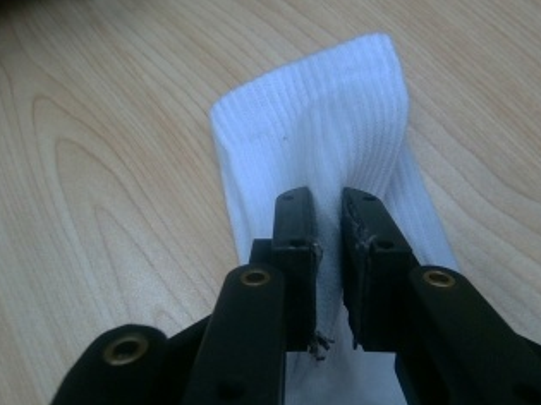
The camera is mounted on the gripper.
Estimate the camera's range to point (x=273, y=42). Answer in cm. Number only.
16.9
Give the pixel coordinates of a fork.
not in frame
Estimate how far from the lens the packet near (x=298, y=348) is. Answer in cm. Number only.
not visible
